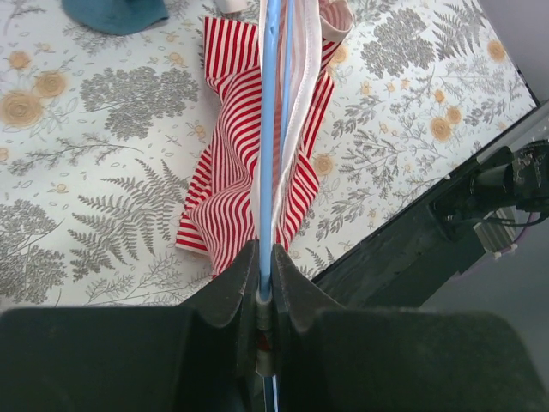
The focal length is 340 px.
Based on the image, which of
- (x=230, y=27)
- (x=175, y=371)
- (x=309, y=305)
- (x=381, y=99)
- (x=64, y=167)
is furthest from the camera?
(x=381, y=99)

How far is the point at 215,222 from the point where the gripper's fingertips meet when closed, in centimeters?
16.1

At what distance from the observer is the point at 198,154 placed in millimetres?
402

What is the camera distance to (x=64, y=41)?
37.3 centimetres

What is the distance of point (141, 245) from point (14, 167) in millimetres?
150

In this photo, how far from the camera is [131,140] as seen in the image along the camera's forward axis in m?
0.381

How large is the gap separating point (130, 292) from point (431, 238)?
0.412 meters

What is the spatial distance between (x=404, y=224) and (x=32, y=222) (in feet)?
1.502

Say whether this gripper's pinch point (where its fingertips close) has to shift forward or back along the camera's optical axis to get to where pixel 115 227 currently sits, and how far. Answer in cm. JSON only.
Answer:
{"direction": "forward", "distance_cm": 21.4}

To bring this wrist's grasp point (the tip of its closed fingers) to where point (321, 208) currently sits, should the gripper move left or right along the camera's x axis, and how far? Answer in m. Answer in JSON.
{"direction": "right", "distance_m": 0.071}

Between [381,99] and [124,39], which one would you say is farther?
[381,99]

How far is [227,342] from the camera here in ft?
0.188

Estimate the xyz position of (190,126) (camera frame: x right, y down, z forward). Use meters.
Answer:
(-0.093, -0.099, 0.404)

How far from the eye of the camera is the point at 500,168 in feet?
1.563

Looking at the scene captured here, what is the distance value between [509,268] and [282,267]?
0.571 m

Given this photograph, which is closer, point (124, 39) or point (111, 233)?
point (111, 233)

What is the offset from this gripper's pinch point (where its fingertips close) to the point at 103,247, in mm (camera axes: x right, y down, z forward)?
(-174, 23, 207)

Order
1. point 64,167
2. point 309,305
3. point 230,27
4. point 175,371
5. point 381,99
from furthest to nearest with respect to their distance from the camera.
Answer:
point 381,99, point 230,27, point 64,167, point 309,305, point 175,371

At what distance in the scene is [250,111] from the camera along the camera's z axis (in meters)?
0.327

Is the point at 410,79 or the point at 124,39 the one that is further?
the point at 410,79

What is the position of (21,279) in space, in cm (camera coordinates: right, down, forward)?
(-24.4, 7.0, 33.0)

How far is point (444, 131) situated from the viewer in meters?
0.527

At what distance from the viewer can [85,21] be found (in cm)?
37.1

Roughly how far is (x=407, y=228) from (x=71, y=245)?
1.394 ft

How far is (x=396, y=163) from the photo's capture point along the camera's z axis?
48.9cm

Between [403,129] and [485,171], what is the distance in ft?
0.464

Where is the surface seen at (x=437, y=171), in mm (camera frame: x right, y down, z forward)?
(260, -58, 511)
